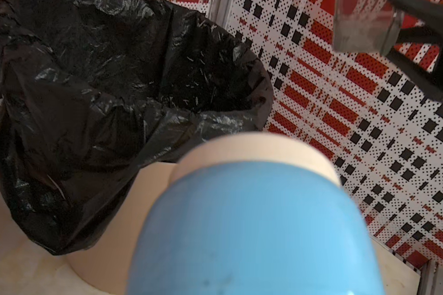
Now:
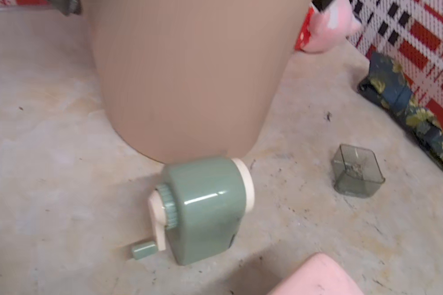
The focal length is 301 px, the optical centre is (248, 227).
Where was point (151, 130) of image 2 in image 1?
[125, 281]
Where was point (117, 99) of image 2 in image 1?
[96, 268]
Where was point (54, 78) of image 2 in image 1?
[9, 248]
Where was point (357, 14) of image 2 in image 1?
hidden
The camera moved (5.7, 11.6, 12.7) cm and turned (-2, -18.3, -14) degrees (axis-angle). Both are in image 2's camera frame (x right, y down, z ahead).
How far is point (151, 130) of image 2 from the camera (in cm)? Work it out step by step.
In image 1: (125, 281)
Lens distortion: small, but non-square pixels can throw off triangulation
Depth by eye ≈ 29.7 cm
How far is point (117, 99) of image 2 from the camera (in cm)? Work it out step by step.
In image 1: (96, 268)
Lens distortion: small, but non-square pixels can throw off triangulation
Depth by eye ≈ 28.5 cm
